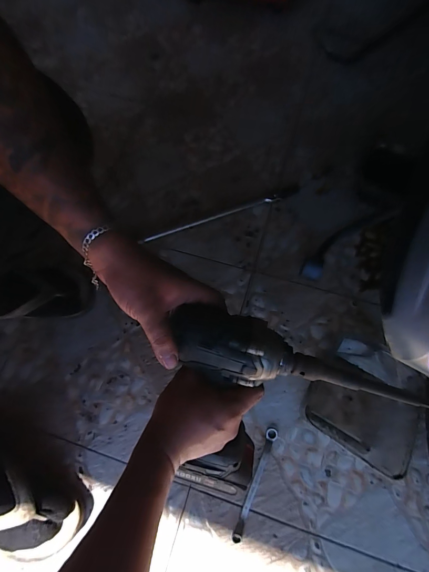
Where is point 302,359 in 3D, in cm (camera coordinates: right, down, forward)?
(9.0, 7.6, 30.9)

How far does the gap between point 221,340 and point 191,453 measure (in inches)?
4.92

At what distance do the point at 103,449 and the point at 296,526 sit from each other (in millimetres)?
333

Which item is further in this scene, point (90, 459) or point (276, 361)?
point (90, 459)

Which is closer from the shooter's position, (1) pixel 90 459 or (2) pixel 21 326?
(1) pixel 90 459

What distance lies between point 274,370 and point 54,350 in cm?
46.3

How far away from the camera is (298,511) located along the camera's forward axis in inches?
18.55

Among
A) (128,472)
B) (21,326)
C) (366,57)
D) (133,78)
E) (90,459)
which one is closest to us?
(128,472)

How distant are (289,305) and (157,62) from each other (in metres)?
0.786

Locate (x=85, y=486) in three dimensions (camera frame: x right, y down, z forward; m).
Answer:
(-0.209, 0.326, 0.489)

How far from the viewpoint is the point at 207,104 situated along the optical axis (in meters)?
0.772

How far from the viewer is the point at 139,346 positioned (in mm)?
576

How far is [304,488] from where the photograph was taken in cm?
48.1

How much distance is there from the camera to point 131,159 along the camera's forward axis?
28.87 inches

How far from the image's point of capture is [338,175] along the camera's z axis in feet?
2.226

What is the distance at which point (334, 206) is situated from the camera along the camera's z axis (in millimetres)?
649

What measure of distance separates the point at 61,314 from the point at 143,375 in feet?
0.656

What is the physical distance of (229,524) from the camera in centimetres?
46.7

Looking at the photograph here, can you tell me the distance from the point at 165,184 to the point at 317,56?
18.15 inches

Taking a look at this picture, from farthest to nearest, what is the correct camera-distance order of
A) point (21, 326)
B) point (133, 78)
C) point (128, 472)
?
point (133, 78) > point (21, 326) > point (128, 472)

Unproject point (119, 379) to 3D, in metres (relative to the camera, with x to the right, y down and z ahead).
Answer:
(-0.174, 0.172, 0.553)

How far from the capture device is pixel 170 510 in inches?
18.91

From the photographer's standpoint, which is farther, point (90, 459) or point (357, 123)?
point (357, 123)
